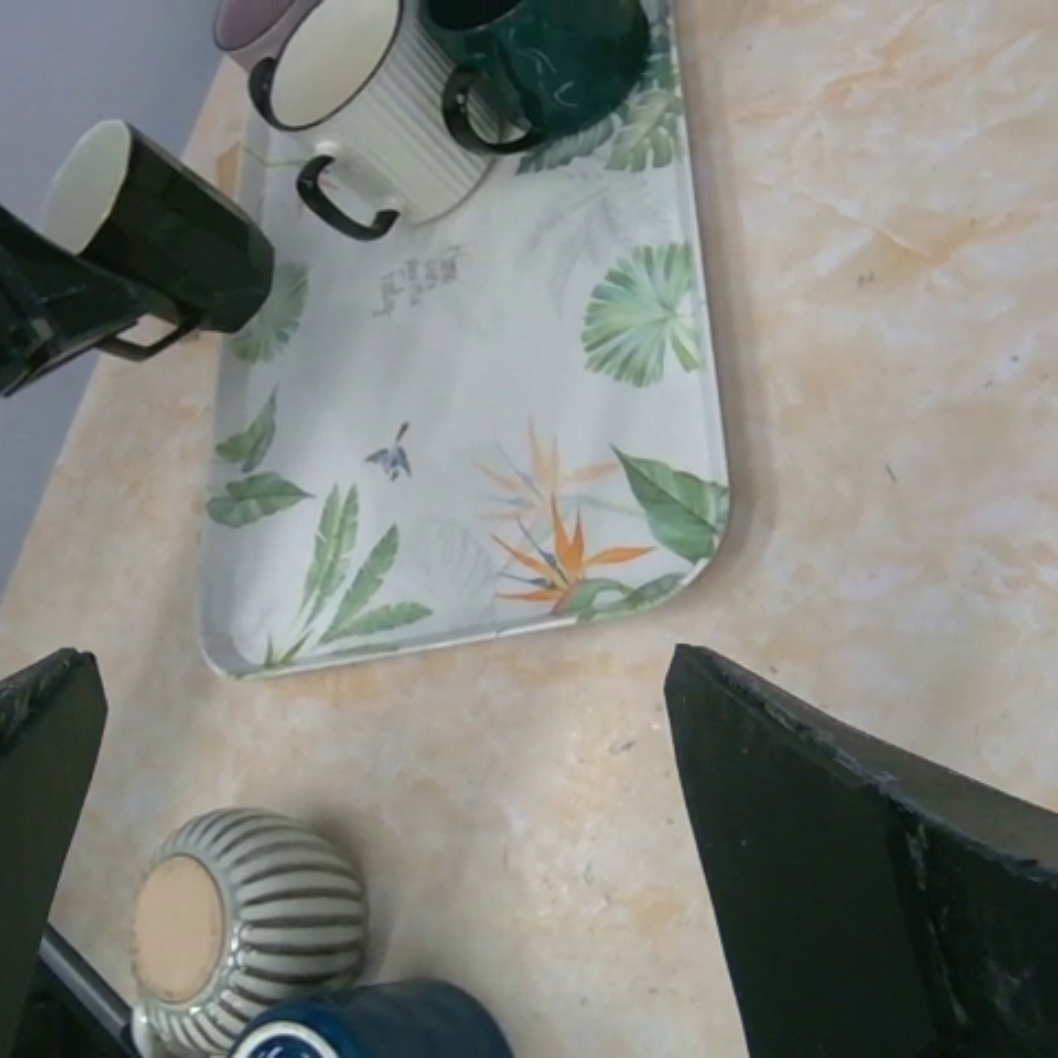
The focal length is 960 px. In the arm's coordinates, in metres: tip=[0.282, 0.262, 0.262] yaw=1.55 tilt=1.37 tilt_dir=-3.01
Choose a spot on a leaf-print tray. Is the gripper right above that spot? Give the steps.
Leaf-print tray: at (468, 457)
Going straight down, the gripper lands at: (825, 845)
Gap right in the image ≈ -0.130 m
Gap up in the image ≈ 0.193 m
Image right, in the arm's axes = (cos(yaw), sin(yaw)) = (cos(1.55), sin(1.55)) = (0.021, 1.000)
Image up, in the arm's axes = (-sin(yaw), cos(yaw)) = (-1.000, 0.021)
Move = gap right · image right + gap up · image up = -0.130 · (0.021, 1.000) + 0.193 · (-1.000, 0.021) = (-0.196, -0.126) m
Goal = tip + move = (0.282, 0.262) + (-0.196, -0.126) = (0.086, 0.136) m
Distance to move = √((-0.196)² + (-0.126)²) = 0.233 m
Lined up (within 0.02 m)? 0.233 ≥ 0.02, so no
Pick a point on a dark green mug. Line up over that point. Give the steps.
Dark green mug: at (547, 56)
Going straight down, the gripper lands at: (825, 845)
Gap right in the image ≈ -0.039 m
Gap up in the image ≈ 0.352 m
Image right, in the arm's axes = (cos(yaw), sin(yaw)) = (cos(1.55), sin(1.55)) = (0.021, 1.000)
Image up, in the arm's axes = (-sin(yaw), cos(yaw)) = (-1.000, 0.021)
Move = gap right · image right + gap up · image up = -0.039 · (0.021, 1.000) + 0.352 · (-1.000, 0.021) = (-0.353, -0.032) m
Goal = tip + move = (0.282, 0.262) + (-0.353, -0.032) = (-0.071, 0.230) m
Distance to move = √((-0.353)² + (-0.032)²) = 0.354 m
Lined up before moving (within 0.02 m)? 0.354 ≥ 0.02, so no
